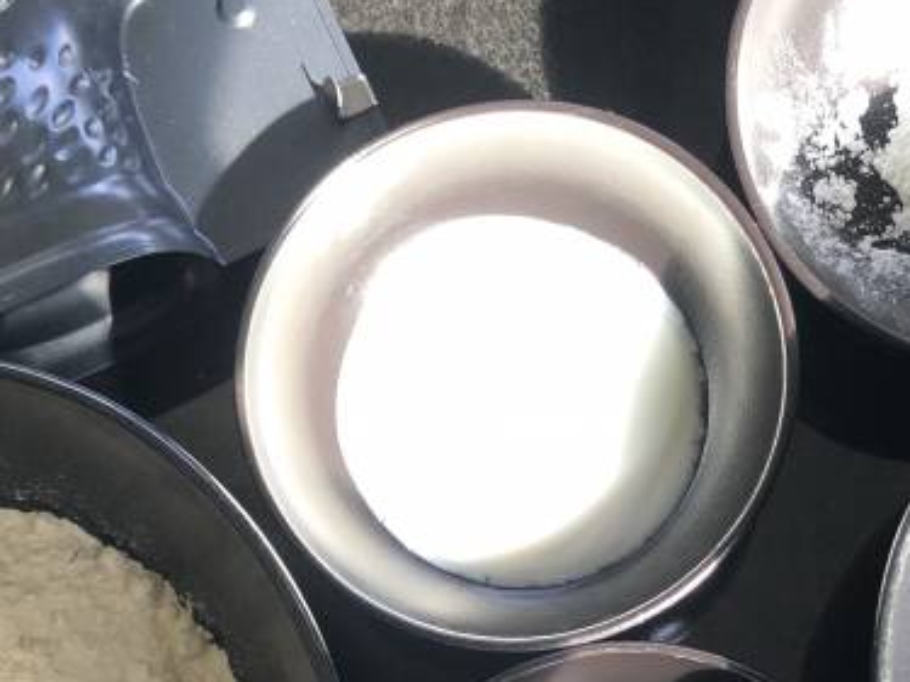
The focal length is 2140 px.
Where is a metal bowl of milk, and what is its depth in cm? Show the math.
Pixel: (520, 374)
Endpoints: (248, 447), (787, 297)
Apparent size = √((787 − 248)² + (447 − 297)²) = 559 px
Physical size ≈ 15.4 cm
Depth = focal length × physical size ÷ apparent size = 2140 × 15.4 ÷ 559 = 59.0 cm
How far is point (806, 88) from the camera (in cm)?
61.1
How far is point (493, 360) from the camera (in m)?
0.59
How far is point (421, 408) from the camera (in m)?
0.59
